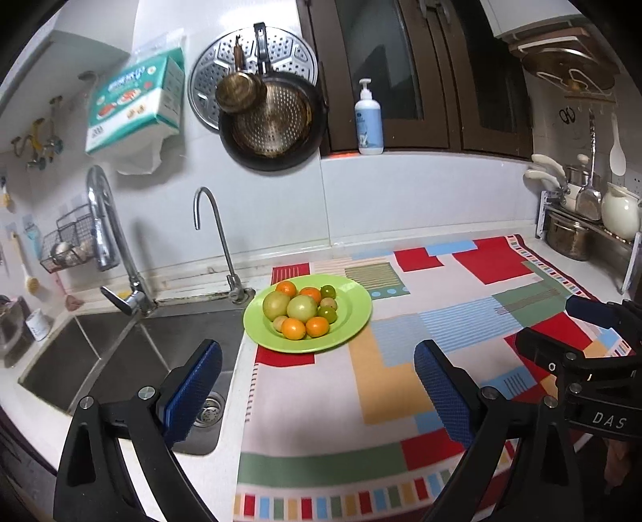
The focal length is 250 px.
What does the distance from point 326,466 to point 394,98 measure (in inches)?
29.23

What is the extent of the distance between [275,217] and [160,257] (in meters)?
0.34

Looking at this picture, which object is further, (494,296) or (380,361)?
(494,296)

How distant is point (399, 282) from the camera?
1.591ft

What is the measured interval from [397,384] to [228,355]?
27.7 cm

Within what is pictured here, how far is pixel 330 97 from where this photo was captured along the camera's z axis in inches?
19.26

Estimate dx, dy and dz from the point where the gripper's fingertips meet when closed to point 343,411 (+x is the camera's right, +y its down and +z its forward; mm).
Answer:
(29, 124, 120)

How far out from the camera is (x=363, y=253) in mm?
588

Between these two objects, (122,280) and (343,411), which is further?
(122,280)

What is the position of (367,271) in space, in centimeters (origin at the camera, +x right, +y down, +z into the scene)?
(11.0, -0.3, 54.1)

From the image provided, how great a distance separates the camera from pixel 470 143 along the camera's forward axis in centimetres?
54.1

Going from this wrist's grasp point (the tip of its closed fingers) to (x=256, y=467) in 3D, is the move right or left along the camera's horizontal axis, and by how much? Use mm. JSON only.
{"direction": "left", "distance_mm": 62}

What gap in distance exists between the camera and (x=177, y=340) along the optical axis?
0.43 metres

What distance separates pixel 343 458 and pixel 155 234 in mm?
643

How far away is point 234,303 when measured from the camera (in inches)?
20.66

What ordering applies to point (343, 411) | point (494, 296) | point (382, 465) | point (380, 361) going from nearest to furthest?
point (382, 465) < point (343, 411) < point (380, 361) < point (494, 296)

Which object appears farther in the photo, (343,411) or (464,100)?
(464,100)

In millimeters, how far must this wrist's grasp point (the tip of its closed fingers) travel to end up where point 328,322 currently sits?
242

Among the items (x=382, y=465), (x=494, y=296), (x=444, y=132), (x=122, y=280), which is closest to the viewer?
(x=382, y=465)

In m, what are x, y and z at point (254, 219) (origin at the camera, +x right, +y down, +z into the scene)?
(-0.148, -0.126, 0.553)

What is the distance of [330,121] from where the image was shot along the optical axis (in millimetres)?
519

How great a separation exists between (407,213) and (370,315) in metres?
0.30

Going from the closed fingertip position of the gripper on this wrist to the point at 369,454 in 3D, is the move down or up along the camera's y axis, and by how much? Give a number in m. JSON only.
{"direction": "down", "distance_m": 0.149}

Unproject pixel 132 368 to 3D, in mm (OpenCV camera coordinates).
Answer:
(-367, 188, 358)

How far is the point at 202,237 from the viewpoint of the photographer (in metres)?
0.56

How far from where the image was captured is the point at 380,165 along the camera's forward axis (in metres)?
0.51

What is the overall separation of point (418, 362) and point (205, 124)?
584mm
